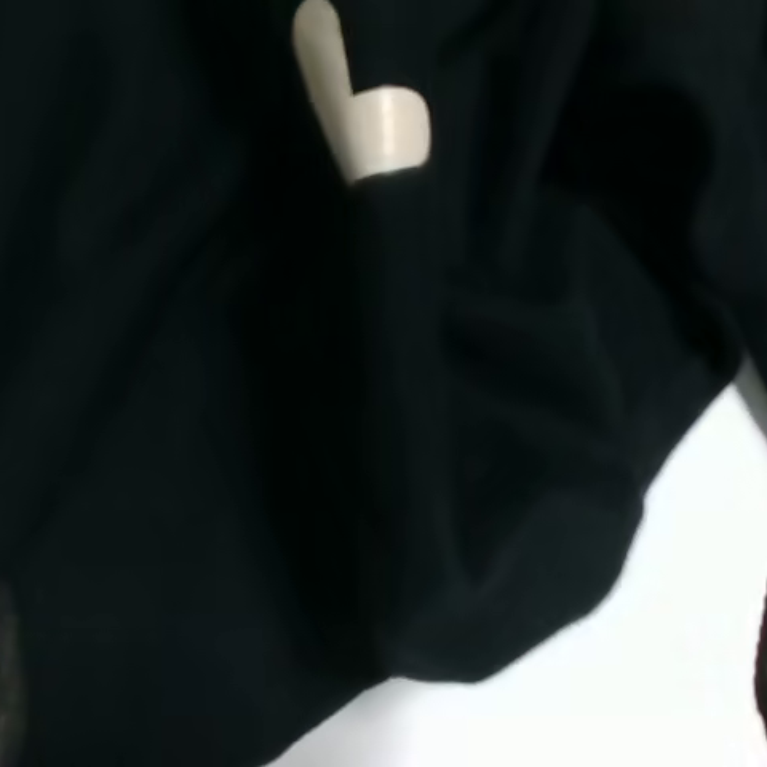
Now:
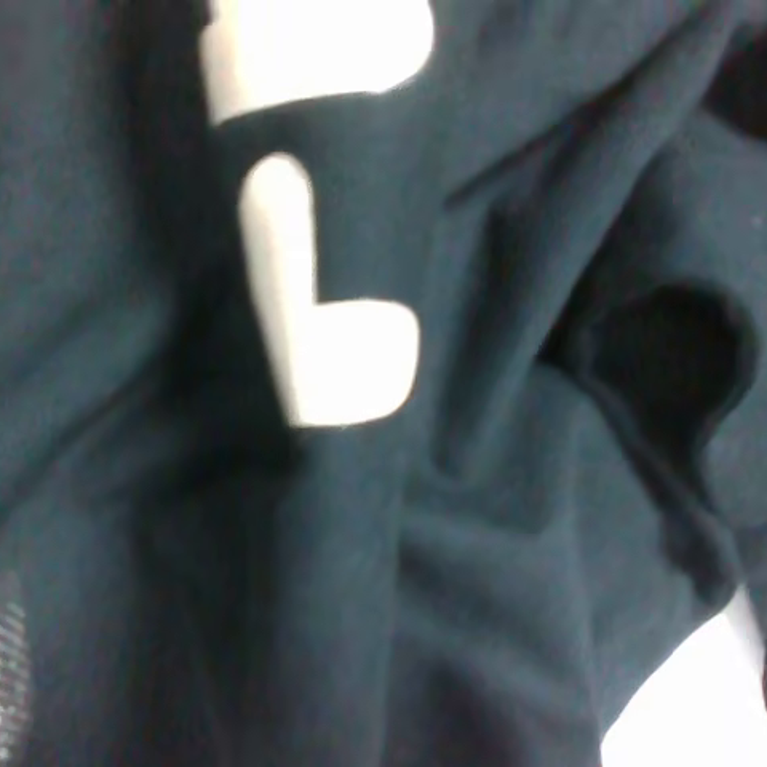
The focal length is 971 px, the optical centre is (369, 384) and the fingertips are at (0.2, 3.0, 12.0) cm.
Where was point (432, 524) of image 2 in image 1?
[471, 300]
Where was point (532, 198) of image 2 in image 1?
[520, 43]
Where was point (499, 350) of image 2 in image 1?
[511, 167]
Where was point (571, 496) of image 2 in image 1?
[584, 278]
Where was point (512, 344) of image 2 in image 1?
[520, 160]
